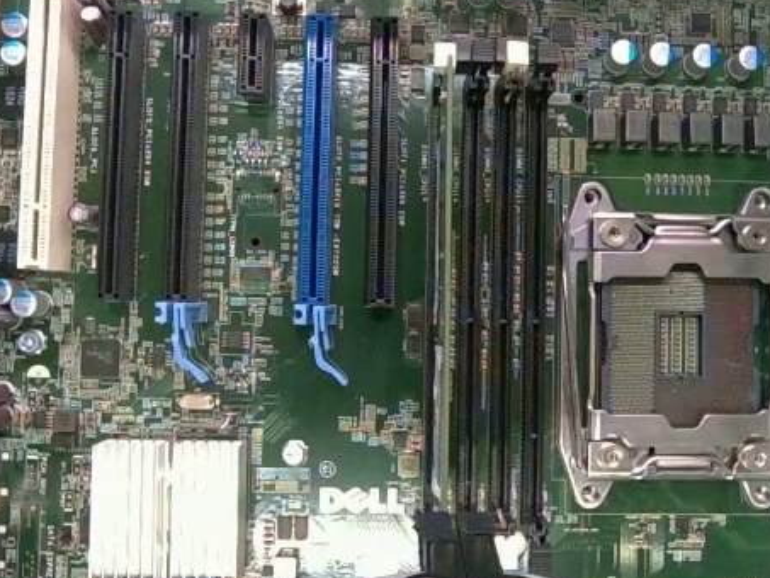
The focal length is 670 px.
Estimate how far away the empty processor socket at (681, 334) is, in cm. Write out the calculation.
True span: about 8.2 cm
Opposite edges: (680, 476), (683, 215)
Apparent span = sqrt((683 - 680)^2 + (476 - 215)^2) = 261 px
Depth = focal length * true span / apparent span = 670 * 8.2 / 261 = 21.0 cm
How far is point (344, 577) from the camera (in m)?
0.208
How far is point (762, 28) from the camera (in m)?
0.221
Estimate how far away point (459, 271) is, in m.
0.213
